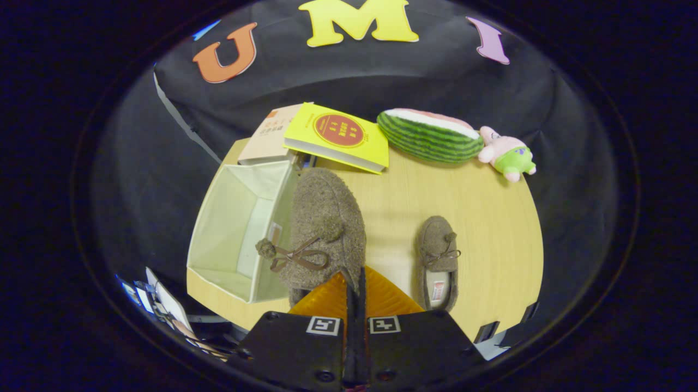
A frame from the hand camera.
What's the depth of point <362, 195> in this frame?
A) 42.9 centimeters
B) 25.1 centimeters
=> A) 42.9 centimeters
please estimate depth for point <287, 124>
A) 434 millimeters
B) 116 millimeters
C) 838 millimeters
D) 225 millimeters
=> A) 434 millimeters
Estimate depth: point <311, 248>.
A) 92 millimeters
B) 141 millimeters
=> B) 141 millimeters
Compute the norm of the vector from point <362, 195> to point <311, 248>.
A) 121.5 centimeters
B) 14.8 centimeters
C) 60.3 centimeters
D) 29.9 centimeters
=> D) 29.9 centimeters
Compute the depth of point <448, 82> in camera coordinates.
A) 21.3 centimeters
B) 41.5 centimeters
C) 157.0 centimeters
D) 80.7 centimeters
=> B) 41.5 centimeters
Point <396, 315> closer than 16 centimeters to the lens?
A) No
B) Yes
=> B) Yes
